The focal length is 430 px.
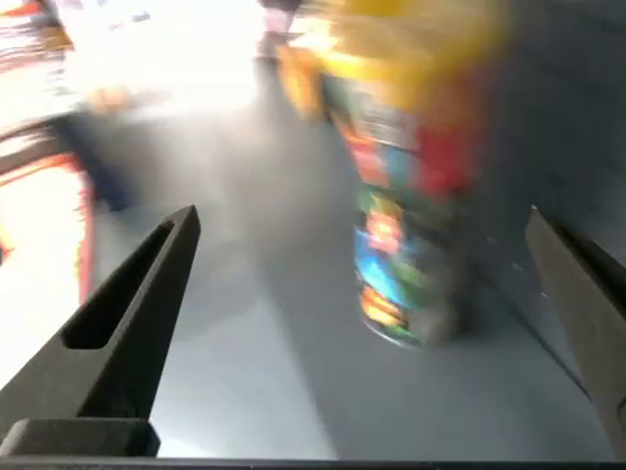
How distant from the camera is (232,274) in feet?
1.21

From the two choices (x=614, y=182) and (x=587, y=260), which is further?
(x=614, y=182)

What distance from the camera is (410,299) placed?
0.24m

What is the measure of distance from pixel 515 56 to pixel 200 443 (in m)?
0.30

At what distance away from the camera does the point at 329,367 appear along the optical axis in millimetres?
300

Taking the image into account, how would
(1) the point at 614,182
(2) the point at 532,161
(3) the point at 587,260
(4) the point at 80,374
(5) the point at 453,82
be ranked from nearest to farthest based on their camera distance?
(4) the point at 80,374, (3) the point at 587,260, (5) the point at 453,82, (1) the point at 614,182, (2) the point at 532,161

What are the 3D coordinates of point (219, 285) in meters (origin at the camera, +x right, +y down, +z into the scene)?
(-0.078, 0.042, 0.364)

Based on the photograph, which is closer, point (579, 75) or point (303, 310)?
point (579, 75)

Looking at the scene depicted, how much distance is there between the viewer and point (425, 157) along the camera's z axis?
0.548 feet

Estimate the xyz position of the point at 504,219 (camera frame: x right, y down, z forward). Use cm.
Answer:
(12.7, -1.0, 27.6)

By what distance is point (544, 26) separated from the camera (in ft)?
0.65

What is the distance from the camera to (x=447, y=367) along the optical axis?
286mm

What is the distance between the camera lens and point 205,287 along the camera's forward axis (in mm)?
364

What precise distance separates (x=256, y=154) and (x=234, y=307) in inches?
7.97

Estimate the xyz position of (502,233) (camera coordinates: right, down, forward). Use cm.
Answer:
(13.0, -0.1, 28.3)

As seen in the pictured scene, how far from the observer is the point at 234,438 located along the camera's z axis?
0.28 meters

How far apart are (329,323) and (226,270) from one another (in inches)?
4.21

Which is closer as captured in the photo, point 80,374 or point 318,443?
point 80,374

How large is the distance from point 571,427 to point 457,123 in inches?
8.20

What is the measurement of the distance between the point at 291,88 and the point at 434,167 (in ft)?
1.35

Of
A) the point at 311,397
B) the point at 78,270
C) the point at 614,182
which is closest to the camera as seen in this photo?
the point at 614,182

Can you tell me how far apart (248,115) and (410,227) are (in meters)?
0.39

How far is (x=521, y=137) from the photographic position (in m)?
0.24
